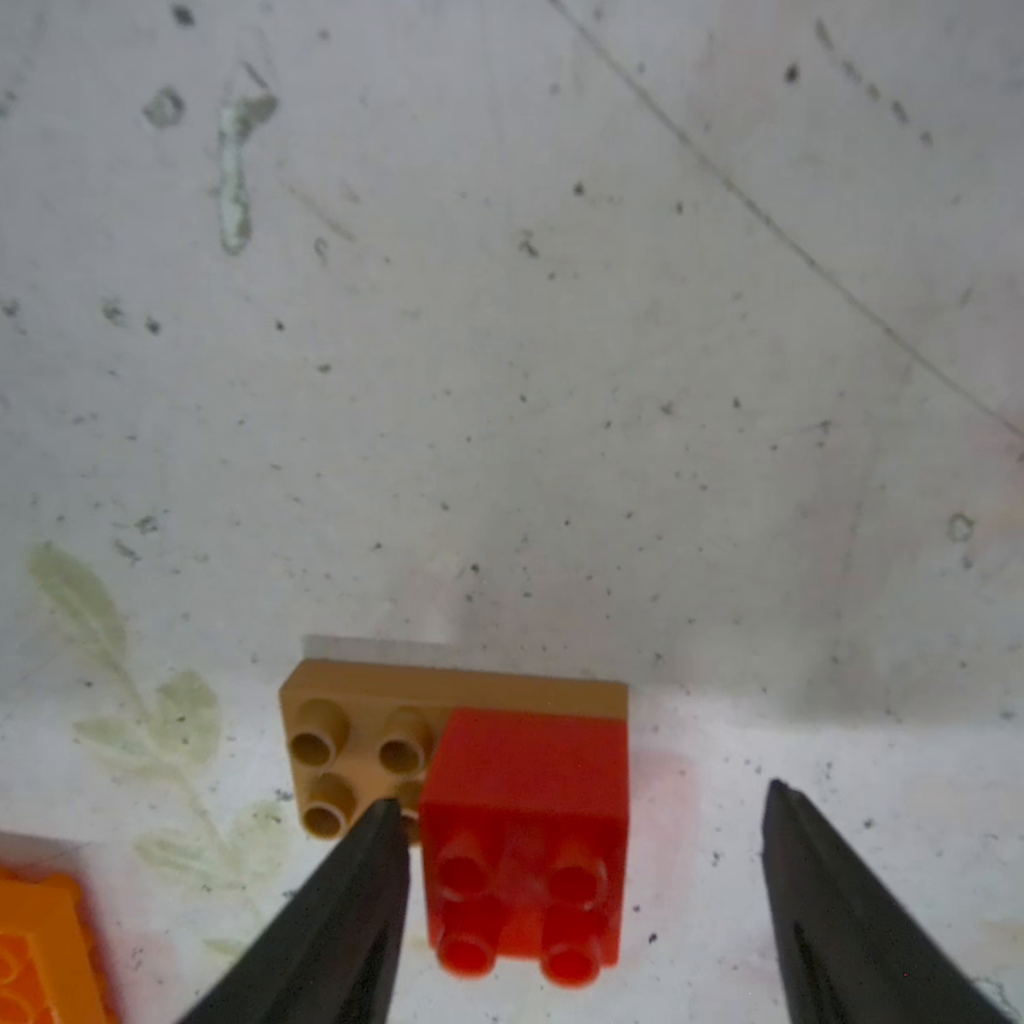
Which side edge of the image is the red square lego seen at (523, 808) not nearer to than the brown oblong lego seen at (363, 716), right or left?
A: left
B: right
A
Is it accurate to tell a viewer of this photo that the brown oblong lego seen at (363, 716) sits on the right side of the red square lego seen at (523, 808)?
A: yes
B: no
B
